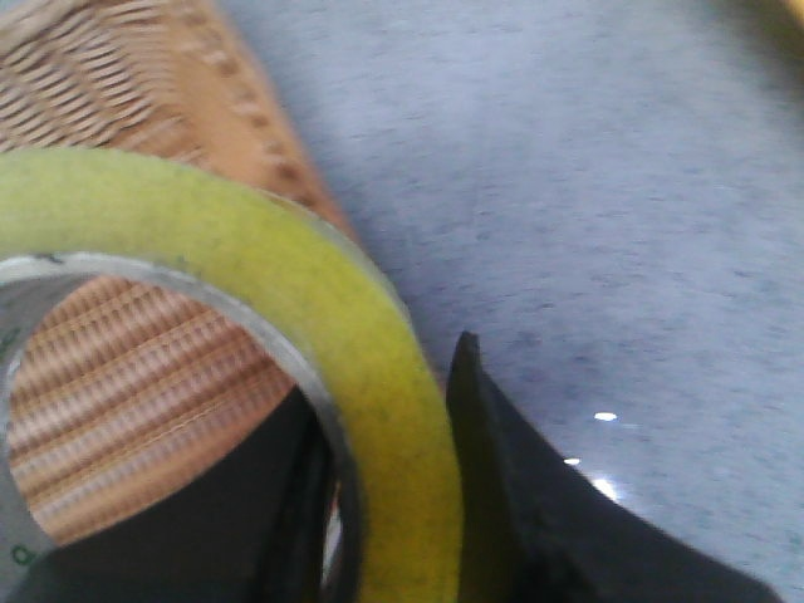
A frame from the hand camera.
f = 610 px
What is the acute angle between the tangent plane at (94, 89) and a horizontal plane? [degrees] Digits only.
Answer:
74
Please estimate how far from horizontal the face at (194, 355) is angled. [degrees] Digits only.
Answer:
1
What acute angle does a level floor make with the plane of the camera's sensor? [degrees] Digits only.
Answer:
12
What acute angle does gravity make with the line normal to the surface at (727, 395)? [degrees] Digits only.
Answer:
0
